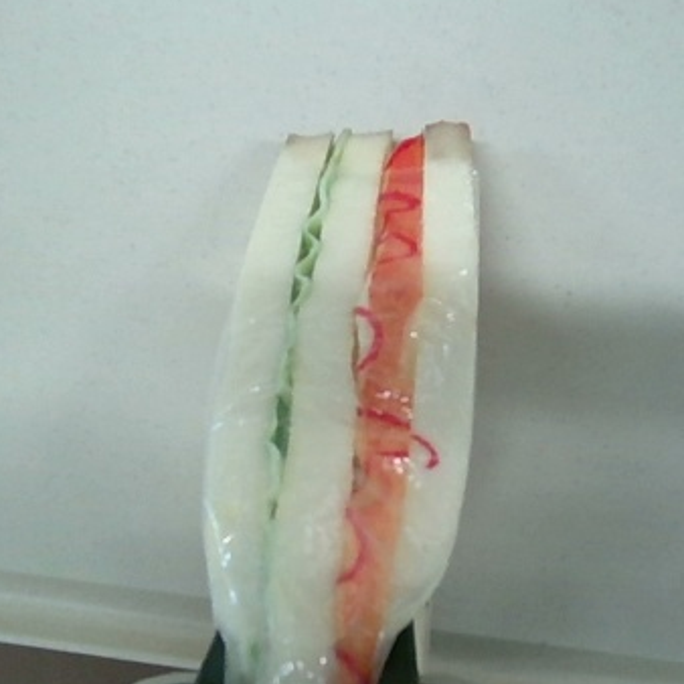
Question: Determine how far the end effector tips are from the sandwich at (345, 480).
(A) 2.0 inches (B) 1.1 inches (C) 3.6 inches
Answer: A

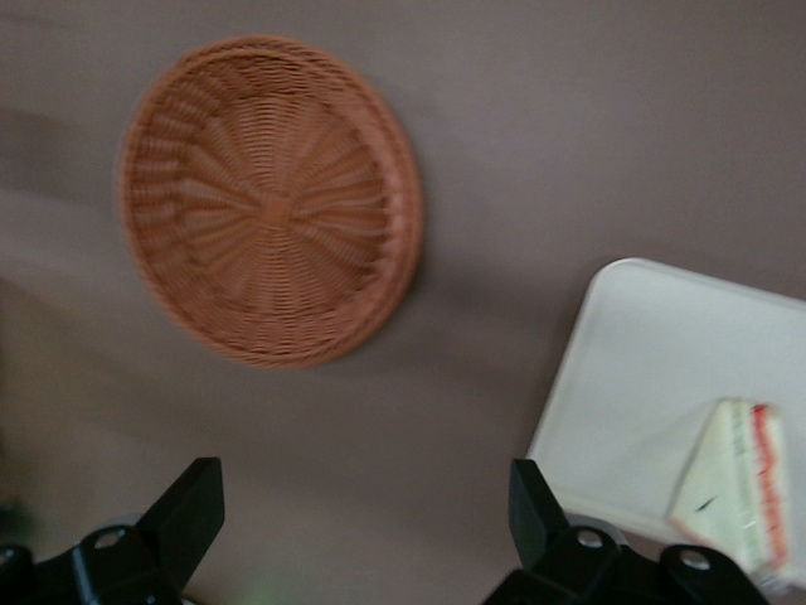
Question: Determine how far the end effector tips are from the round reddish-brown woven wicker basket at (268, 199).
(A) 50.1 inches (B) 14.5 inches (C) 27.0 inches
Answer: B

